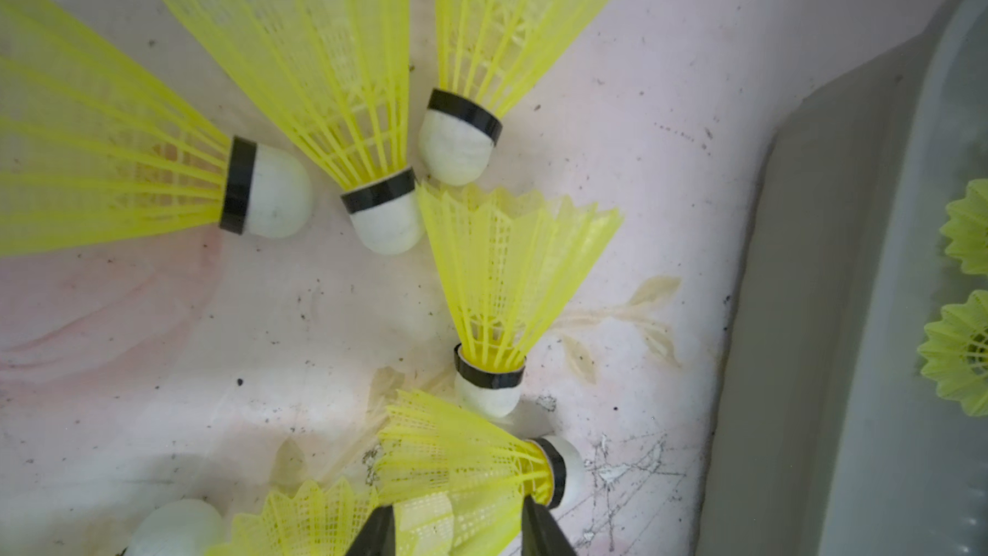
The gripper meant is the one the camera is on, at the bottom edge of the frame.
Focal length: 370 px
The distance from the gripper fingertips to the shuttlecock near x=80, y=157 is what?
Answer:
approximately 12.0 centimeters
